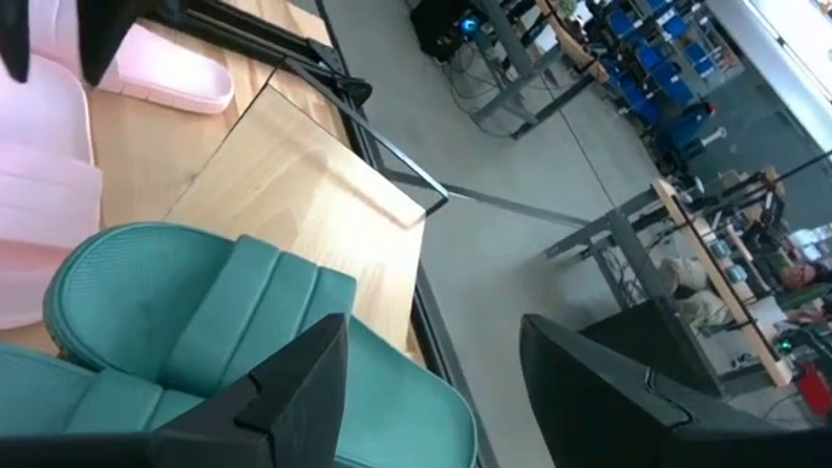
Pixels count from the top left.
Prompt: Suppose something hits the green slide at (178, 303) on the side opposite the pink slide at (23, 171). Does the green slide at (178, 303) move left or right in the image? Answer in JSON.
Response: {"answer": "left"}

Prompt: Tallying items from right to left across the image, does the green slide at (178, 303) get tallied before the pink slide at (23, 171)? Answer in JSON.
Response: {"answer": "yes"}

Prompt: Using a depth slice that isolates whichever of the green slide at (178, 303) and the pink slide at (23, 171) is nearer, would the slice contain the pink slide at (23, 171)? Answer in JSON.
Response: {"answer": "no"}

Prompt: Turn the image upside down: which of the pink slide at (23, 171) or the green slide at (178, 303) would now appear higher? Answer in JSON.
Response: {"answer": "the green slide"}

